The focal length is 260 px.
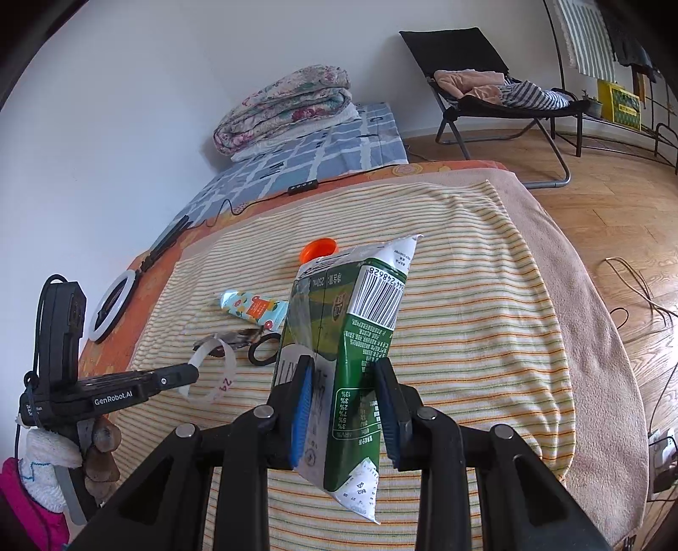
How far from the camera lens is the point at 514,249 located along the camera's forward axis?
0.799 feet

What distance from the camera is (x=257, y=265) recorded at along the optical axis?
360 millimetres

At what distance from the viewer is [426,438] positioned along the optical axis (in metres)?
0.068

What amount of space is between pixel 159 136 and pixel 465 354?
141.3cm

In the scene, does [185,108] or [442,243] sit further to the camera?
[185,108]

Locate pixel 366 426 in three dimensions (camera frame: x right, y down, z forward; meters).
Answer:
(0.011, 0.057, 0.103)

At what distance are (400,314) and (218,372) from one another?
205 mm

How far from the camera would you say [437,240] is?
281 mm

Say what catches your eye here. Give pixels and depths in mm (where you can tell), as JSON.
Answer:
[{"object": "black ring", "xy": [264, 349]}, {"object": "folding chair", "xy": [455, 55]}, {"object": "ring light", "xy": [111, 306]}, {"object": "folded quilt", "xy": [284, 106], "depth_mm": 978}]

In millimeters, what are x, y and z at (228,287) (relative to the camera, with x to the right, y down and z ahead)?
(-162, -11, 350)

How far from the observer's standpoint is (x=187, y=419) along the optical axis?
229mm

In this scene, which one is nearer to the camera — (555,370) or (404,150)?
(555,370)

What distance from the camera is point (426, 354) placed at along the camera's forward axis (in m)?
0.206

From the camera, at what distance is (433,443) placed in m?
0.063

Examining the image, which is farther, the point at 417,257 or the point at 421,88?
the point at 421,88

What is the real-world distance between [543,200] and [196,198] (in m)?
1.497

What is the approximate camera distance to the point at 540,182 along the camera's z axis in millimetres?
783

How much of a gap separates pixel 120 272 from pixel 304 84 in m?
1.084
